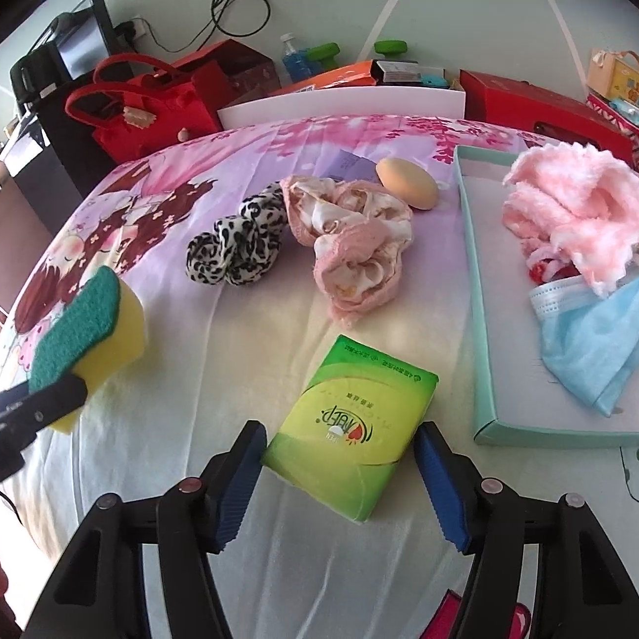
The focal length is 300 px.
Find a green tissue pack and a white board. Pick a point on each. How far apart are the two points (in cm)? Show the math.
Green tissue pack: at (352, 423), depth ~ 10.6 cm
White board: at (342, 103), depth ~ 34.7 cm
Difference across the image ~ 39.2 cm
Depth difference = 34.7 - 10.6 = 24.1 cm
Total distance = sqrt(difference across the image**2 + depth difference**2) = sqrt(39.2**2 + 24.1**2) = 46.0 cm
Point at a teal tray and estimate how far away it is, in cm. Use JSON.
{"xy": [479, 305], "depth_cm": 11.9}
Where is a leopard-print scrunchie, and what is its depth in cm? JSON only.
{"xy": [234, 246], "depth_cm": 14.5}
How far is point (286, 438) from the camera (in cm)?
10.7
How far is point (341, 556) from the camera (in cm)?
10.1
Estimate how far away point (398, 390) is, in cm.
11.1
